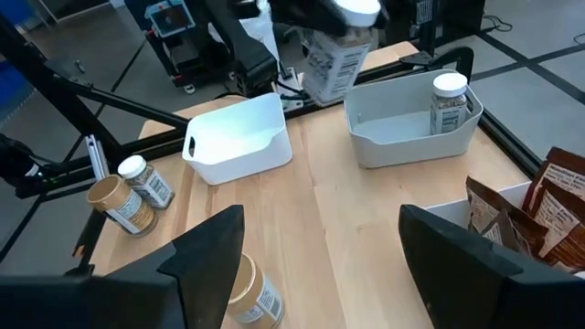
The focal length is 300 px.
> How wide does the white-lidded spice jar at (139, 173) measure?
Approximately 4.6 cm
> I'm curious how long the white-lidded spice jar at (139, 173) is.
Approximately 11.1 cm
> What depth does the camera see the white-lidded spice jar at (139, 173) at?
Approximately 50.4 cm
